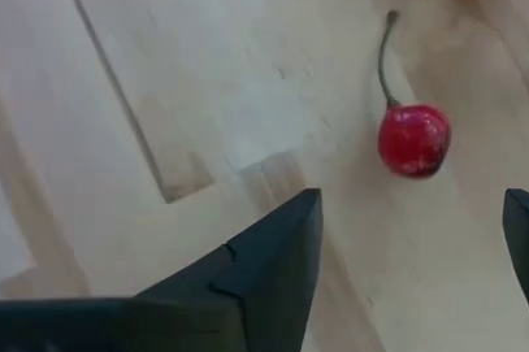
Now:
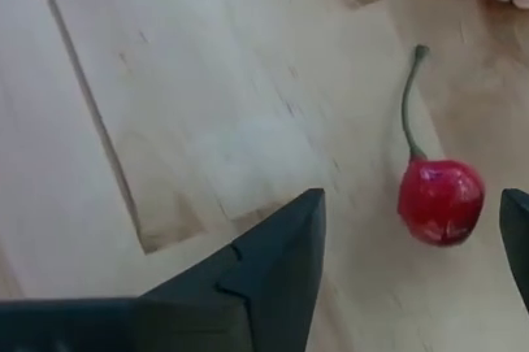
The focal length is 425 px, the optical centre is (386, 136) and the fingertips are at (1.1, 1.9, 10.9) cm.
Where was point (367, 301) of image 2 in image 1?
[358, 235]
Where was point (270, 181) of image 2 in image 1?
[269, 136]
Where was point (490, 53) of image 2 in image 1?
[454, 14]
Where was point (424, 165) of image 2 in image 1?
[398, 110]
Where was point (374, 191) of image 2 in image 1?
[358, 138]
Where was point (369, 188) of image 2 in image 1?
[354, 136]
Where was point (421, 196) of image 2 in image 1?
[397, 136]
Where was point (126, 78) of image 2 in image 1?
[142, 55]
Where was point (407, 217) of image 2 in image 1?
[386, 156]
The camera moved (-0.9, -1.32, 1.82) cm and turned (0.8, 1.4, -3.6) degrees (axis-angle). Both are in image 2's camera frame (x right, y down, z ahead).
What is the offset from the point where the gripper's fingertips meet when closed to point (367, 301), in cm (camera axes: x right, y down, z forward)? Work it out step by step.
Match in image 1: (358, 235)
Lens distortion: small
With the camera's turn undone = (358, 235) rotated by (-0.8, -1.4, 3.6) degrees = (341, 239)
Shift in y = 239 - 301 = -62 px
Pixels from centre = 239 - 136 = 103 px
Depth = (focal length × move down - pixels from centre × move ahead) / shift = (425 × (-1.32) - 103 × 1.82) / (-62) = (-561 - 187.46) / (-62) = -748.46 / (-62) = 12.1 cm
Right of the camera = (x - centre x) × depth / focal length = (367 - 386) × 12.1 / 425 = -0.5 cm
Down from the camera = (y - centre y) × depth / focal length = (301 - 136) × 12.1 / 425 = 4.7 cm
From the fingertips = (right, down, depth) - fingertips = (-0.5, 4.7, 12.1) - (1.1, 1.9, 10.9) = (-1.6, 2.8, 1.2) cm
If I closed now, would that point be between the fingertips? no
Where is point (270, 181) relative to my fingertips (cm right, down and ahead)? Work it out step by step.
Match in image 1: (269, 136)
Lens distortion: small
With the camera's turn undone = (269, 136) rotated by (-0.8, -1.4, 3.6) degrees = (258, 134)
Shift in y = 134 - 181 = -47 px
Pixels from centre = 134 - 136 = -2 px
Depth = (focal length × move down - pixels from centre × move ahead) / shift = (425 × (-1.32) - (-2) × 1.82) / (-47) = (-561 - (-3.64)) / (-47) = -557.36 / (-47) = 11.9 cm
Right of the camera = (x - centre x) × depth / focal length = (270 - 386) × 11.9 / 425 = -3.2 cm
Down from the camera = (y - centre y) × depth / focal length = (181 - 136) × 11.9 / 425 = 1.3 cm
From the fingertips = (right, down, depth) - fingertips = (-3.2, 1.3, 11.9) - (1.1, 1.9, 10.9) = (-4.3, -0.6, 1.0) cm
If I closed now, would that point be between the fingertips? maybe
